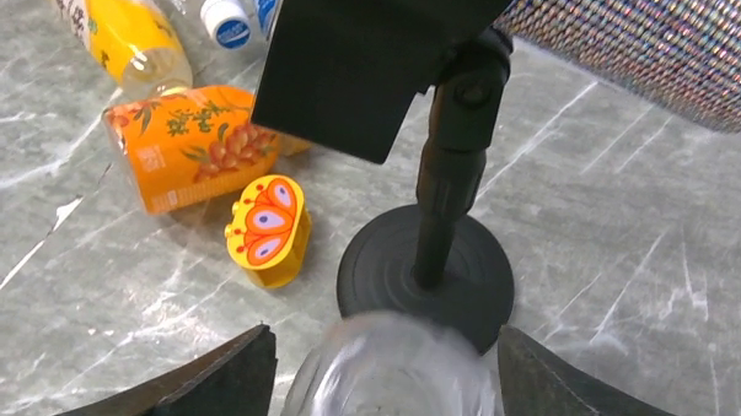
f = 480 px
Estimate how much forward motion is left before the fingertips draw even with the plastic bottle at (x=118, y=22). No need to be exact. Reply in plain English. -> Looking down the gripper's axis, the fingertips are behind the plastic bottle at (x=118, y=22) by 25 cm.
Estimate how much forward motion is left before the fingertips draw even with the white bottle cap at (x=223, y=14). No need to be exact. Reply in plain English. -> Looking down the gripper's axis, the fingertips are behind the white bottle cap at (x=223, y=14) by 27 cm.
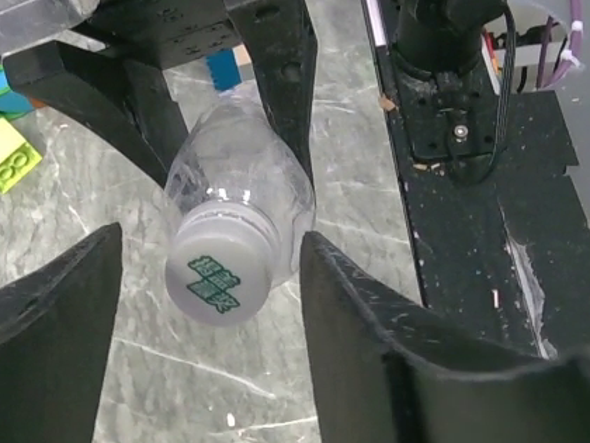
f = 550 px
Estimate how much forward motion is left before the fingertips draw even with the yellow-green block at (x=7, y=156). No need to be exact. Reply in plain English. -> Looking down the gripper's axis, the fingertips are behind the yellow-green block at (x=7, y=156) by 22 cm.
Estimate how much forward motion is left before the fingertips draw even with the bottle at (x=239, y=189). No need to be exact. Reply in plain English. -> Looking down the gripper's axis, the fingertips are behind the bottle at (x=239, y=189) by 3 cm.
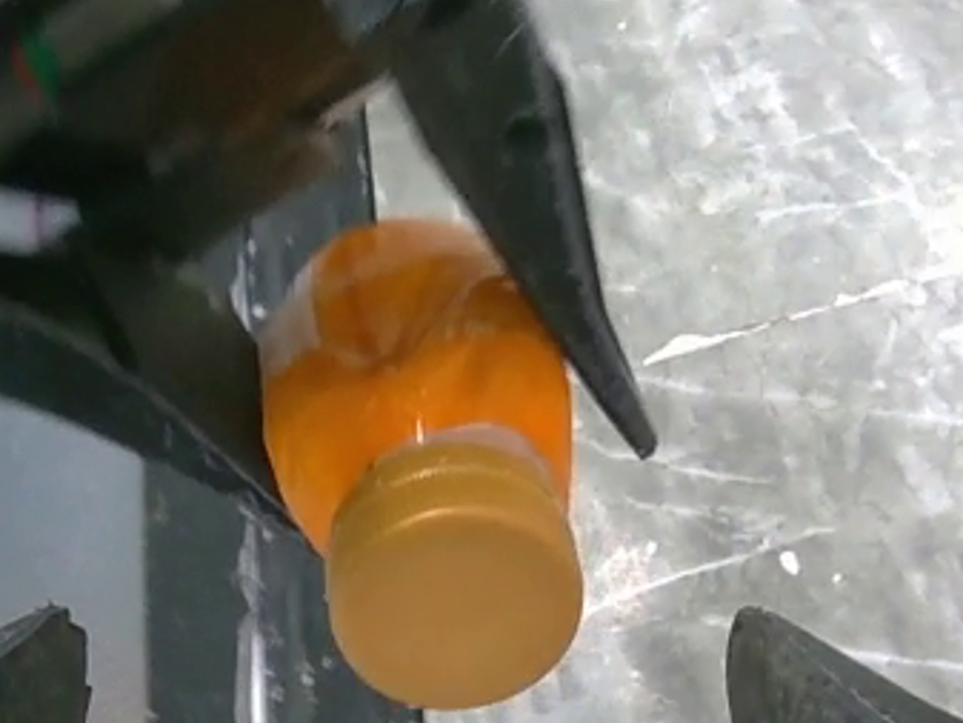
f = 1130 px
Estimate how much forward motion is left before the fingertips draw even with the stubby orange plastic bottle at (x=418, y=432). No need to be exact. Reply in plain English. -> Looking down the gripper's axis, the fingertips are behind the stubby orange plastic bottle at (x=418, y=432) by 5 cm.
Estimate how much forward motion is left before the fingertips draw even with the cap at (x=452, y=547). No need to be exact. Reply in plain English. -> Looking down the gripper's axis, the fingertips are behind the cap at (x=452, y=547) by 2 cm.
